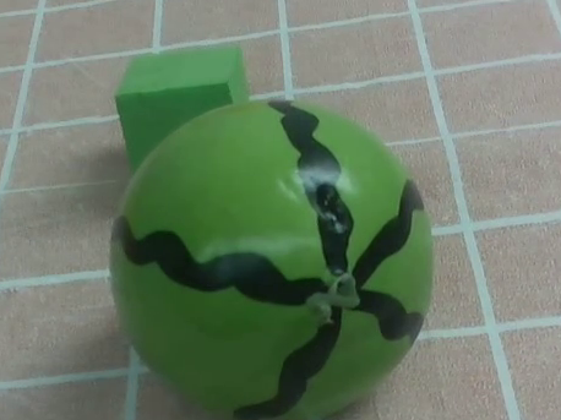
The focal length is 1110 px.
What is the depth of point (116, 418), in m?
0.295
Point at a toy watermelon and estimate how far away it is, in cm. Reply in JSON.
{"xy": [273, 243], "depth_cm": 23.3}
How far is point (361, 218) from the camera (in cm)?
23.8
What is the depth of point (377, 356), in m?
0.250
